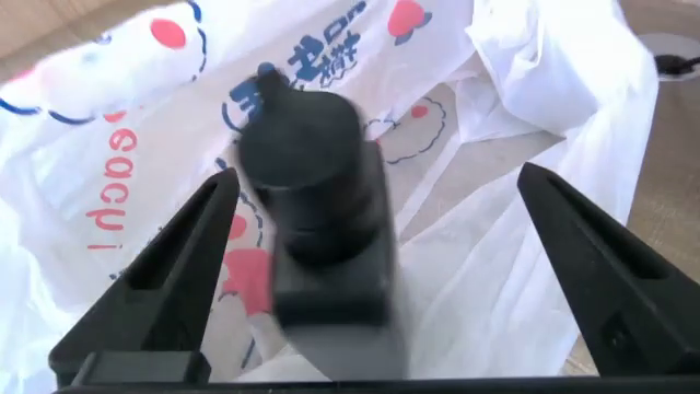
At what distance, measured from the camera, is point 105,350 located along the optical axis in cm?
6.1

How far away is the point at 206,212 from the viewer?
0.094 meters

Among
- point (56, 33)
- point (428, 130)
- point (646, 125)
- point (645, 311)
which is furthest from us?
point (56, 33)

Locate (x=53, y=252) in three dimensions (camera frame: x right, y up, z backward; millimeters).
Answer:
(-125, -24, -149)

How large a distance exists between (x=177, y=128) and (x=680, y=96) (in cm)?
32.2

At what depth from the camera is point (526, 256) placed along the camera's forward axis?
16.9 centimetres

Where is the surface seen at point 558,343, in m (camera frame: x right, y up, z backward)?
(0.077, -0.055, -0.132)

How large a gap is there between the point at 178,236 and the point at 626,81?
222mm

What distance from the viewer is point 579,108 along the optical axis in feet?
0.685

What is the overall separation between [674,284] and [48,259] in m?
0.205

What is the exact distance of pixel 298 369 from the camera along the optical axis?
169 millimetres

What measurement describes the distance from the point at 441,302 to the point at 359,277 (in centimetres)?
10.4

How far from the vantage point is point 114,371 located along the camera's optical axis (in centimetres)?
5.7

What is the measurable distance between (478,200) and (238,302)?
0.149m

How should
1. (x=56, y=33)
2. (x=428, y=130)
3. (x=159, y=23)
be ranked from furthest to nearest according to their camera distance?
1. (x=56, y=33)
2. (x=428, y=130)
3. (x=159, y=23)

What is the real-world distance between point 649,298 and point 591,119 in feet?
0.537

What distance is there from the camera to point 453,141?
249mm

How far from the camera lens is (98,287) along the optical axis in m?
0.172

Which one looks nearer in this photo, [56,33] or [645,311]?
[645,311]

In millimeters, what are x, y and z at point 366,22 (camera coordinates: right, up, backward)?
(11, 106, -218)

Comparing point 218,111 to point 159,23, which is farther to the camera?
point 218,111

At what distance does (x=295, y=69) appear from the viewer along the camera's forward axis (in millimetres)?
196

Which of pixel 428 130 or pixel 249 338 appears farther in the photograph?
pixel 428 130
